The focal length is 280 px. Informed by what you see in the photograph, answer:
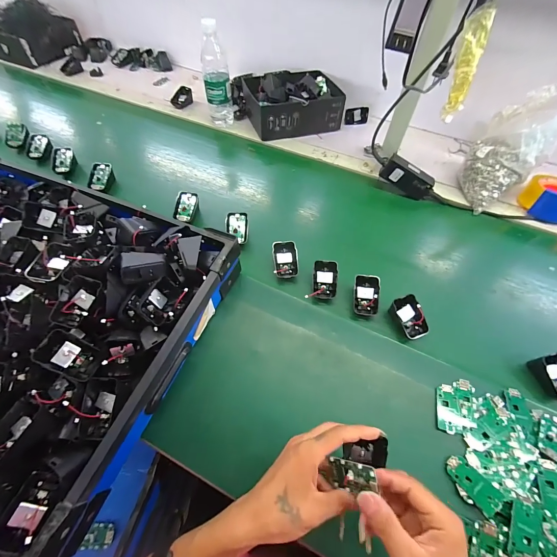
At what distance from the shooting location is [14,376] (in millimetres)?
365

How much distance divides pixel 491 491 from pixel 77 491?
1.601ft

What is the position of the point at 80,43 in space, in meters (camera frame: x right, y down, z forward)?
(-0.761, -0.906, 1.087)

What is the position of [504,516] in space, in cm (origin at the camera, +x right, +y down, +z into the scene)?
(27.6, 29.1, 34.5)

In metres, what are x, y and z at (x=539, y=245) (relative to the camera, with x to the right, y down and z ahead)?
(0.635, -0.081, 0.686)

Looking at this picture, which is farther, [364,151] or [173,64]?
[173,64]

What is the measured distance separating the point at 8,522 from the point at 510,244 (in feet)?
3.183

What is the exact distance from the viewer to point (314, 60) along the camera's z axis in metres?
0.955

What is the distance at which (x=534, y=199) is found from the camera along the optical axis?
62.3cm

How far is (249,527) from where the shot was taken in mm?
261

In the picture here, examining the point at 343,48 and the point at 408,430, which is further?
the point at 343,48

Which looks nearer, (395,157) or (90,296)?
(90,296)

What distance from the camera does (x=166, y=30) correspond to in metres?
0.968

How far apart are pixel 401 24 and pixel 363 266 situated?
1.980 ft

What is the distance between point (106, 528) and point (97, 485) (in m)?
0.214

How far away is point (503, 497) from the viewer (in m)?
0.354

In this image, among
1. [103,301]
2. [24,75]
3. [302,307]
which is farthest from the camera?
[24,75]

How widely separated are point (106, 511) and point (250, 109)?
934mm

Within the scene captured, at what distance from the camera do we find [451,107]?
228 mm

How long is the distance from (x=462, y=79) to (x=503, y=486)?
1.520 ft

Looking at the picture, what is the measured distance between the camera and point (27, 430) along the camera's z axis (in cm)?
31.2

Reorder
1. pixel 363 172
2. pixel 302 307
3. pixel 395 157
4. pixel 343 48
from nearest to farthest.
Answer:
pixel 302 307 → pixel 395 157 → pixel 363 172 → pixel 343 48

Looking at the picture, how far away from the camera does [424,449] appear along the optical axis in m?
0.394
